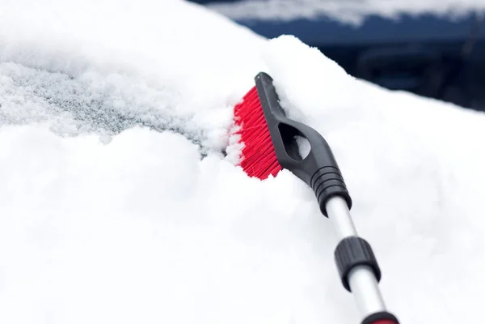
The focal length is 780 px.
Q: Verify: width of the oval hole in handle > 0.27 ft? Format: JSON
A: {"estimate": false}
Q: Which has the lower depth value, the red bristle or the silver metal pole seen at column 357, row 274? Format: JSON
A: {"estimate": "silver metal pole"}
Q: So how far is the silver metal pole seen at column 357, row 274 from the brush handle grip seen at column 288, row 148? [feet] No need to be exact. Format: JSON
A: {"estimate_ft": 1}
